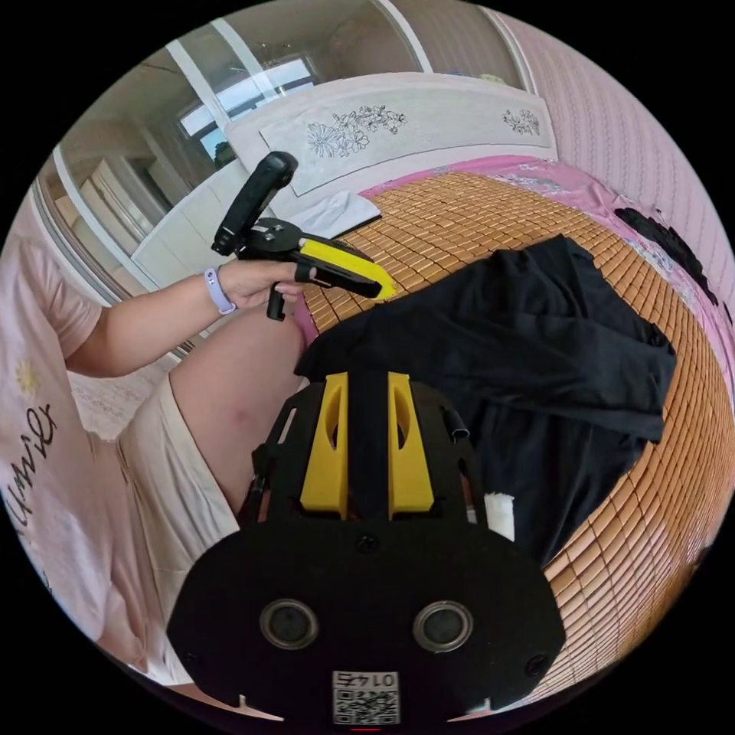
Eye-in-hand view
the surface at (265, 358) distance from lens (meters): 0.339
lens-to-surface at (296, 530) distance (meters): 0.046
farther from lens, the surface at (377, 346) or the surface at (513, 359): surface at (377, 346)
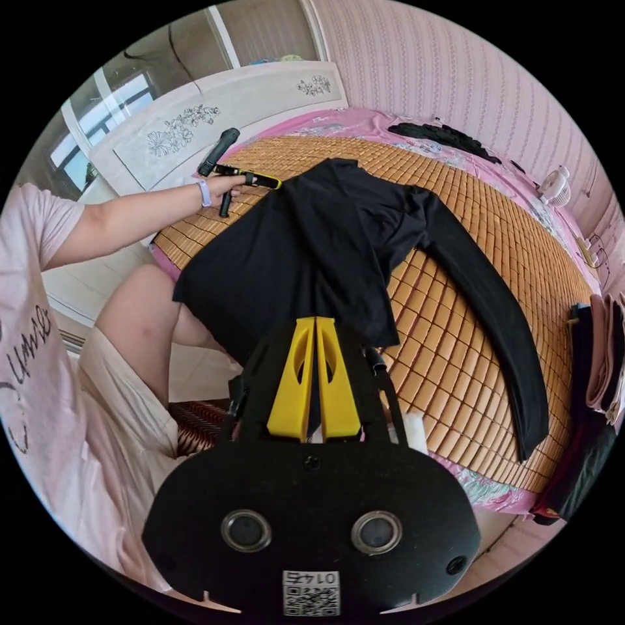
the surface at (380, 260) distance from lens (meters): 0.301
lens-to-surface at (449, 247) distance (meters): 0.302
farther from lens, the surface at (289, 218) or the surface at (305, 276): surface at (289, 218)
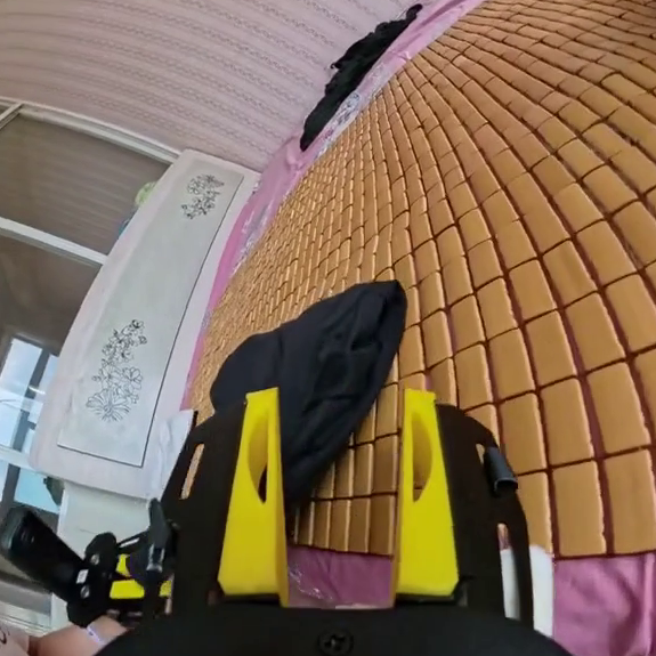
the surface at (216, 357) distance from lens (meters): 0.975
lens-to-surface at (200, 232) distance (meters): 1.701
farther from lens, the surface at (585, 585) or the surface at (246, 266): surface at (246, 266)
